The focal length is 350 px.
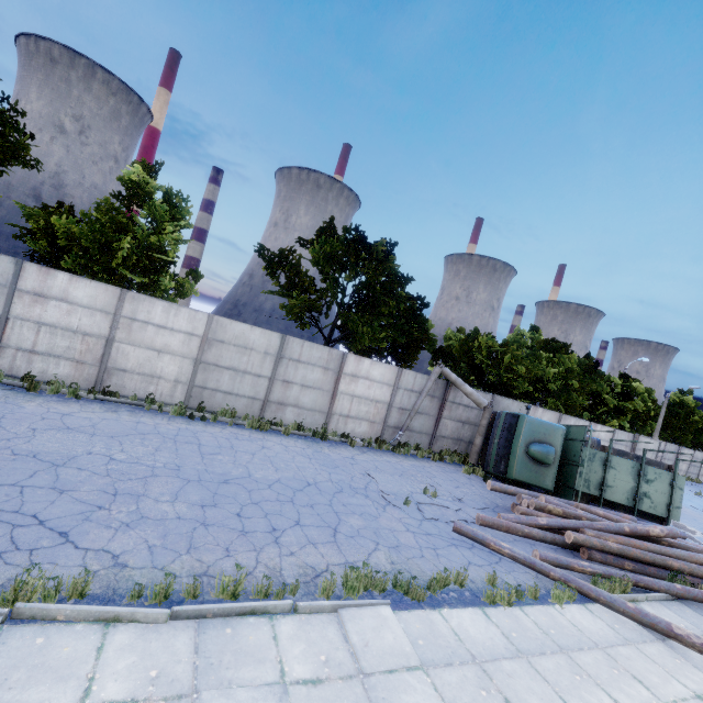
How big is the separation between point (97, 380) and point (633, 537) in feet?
60.9

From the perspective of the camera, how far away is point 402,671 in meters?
4.73

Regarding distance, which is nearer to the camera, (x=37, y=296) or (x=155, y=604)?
(x=155, y=604)

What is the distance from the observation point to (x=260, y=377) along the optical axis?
1434 centimetres

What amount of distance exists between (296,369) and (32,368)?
8820mm

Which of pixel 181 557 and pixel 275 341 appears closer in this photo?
pixel 181 557

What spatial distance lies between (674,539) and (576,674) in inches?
387

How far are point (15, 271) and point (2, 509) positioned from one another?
29.5ft

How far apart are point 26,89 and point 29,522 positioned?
3945 inches

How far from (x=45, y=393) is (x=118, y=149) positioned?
90.7m

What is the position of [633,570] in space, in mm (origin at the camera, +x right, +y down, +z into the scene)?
(8122, 6317, 10133)

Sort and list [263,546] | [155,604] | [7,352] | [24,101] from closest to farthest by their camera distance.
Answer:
1. [155,604]
2. [263,546]
3. [7,352]
4. [24,101]

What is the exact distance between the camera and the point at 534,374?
21.7 m

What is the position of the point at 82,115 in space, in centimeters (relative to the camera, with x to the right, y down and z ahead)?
(-5396, -4734, 7062)

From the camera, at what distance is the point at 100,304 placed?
12.0m

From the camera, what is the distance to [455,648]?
5398 millimetres

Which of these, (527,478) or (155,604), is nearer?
(155,604)

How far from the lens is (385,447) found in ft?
52.1

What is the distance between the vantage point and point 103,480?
7.13 meters

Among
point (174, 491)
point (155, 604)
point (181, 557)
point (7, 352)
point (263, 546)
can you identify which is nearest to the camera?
point (155, 604)

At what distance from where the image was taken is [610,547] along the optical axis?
33.1 feet

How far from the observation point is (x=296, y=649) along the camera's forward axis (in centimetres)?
459

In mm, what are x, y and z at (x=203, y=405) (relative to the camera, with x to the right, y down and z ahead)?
(-5740, 2112, 13656)
